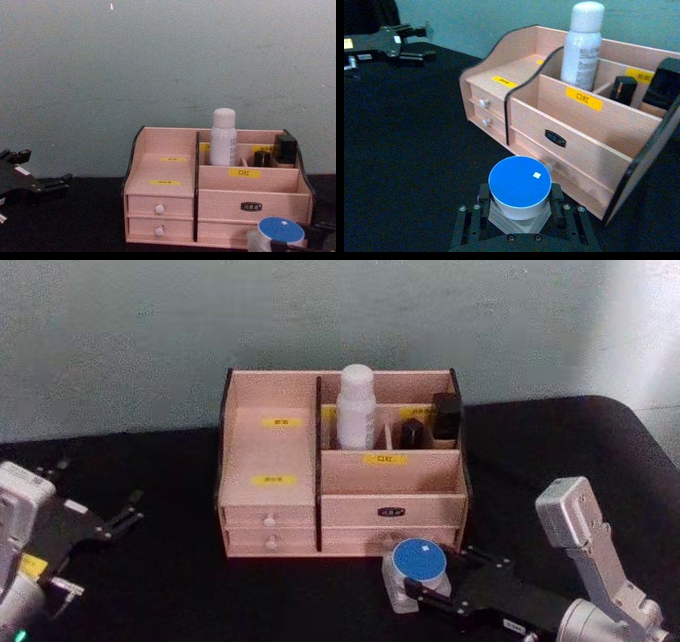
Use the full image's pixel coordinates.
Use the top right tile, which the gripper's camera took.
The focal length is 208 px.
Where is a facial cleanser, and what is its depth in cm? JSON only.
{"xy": [582, 47], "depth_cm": 24.3}
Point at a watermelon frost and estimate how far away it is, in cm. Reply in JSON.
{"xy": [518, 183], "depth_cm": 15.2}
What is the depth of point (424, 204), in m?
0.26
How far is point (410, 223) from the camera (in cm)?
23.6
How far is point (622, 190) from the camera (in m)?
0.18
